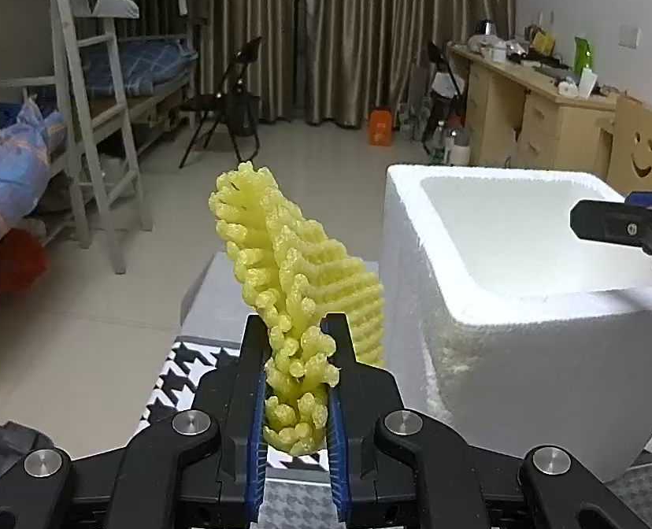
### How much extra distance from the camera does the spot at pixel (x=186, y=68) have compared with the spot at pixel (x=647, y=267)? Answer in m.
2.92 m

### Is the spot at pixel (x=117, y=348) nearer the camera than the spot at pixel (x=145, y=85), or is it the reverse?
the spot at pixel (x=117, y=348)

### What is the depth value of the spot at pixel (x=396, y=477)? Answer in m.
0.07 m

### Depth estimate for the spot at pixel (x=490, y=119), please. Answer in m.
2.51 m

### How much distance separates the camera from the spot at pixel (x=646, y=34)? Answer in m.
1.67 m

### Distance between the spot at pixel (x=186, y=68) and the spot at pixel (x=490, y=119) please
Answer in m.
2.14 m

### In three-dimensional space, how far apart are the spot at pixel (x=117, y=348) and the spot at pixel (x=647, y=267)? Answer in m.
1.49 m

